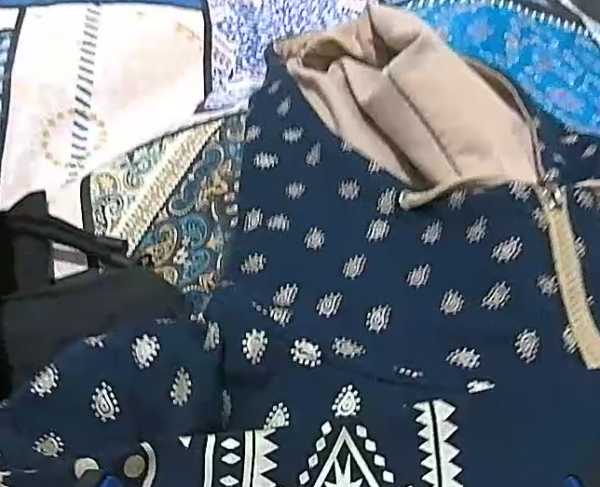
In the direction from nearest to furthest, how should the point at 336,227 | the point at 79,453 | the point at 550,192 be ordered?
the point at 79,453 < the point at 550,192 < the point at 336,227

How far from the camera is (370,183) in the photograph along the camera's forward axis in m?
0.274

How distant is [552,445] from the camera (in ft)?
0.567

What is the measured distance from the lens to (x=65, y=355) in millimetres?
181

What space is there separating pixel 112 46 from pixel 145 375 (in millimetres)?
358

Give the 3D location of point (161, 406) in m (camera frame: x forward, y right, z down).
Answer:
(0.180, -0.047, 0.053)

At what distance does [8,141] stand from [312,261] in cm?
29.1

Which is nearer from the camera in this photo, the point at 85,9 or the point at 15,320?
the point at 15,320

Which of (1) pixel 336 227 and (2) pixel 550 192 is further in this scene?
(1) pixel 336 227

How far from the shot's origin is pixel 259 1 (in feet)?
1.763

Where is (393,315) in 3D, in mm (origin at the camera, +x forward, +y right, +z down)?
(225, 37, 28)

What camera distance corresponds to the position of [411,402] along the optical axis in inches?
7.58

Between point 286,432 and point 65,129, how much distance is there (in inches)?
13.29

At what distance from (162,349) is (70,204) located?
0.187m

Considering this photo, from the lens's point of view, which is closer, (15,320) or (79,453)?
(79,453)

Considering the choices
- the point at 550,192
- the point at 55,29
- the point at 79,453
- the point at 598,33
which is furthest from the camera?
the point at 598,33

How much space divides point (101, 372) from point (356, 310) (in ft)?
0.341

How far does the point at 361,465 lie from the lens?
0.575ft

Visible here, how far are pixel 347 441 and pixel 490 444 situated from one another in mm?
49

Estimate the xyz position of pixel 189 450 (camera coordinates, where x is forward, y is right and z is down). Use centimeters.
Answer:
(17.1, -3.6, 6.5)

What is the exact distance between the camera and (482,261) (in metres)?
0.226

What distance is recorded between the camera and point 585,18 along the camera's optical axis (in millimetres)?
546

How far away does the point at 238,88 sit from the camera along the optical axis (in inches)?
17.55
